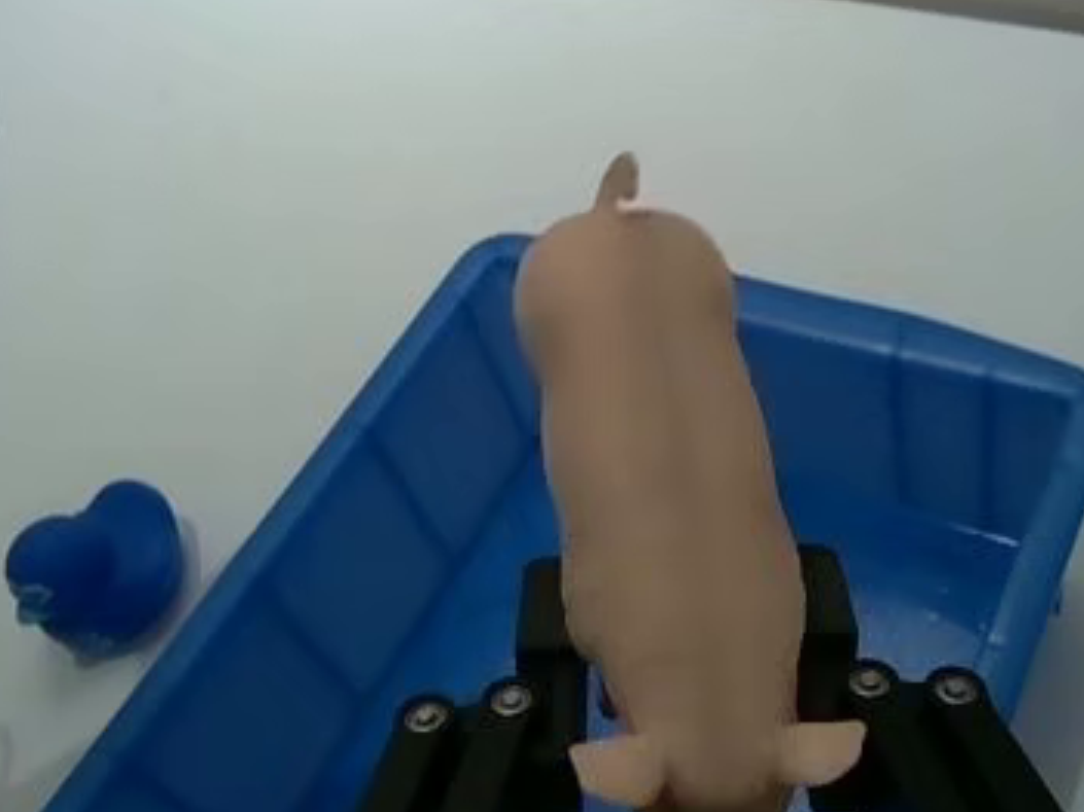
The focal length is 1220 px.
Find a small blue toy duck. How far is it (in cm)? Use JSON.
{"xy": [97, 566], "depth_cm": 35.1}
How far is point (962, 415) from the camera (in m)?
0.296
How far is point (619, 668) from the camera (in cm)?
14.5
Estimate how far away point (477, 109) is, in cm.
51.4
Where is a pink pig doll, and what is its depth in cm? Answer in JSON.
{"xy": [653, 443], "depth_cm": 15.1}
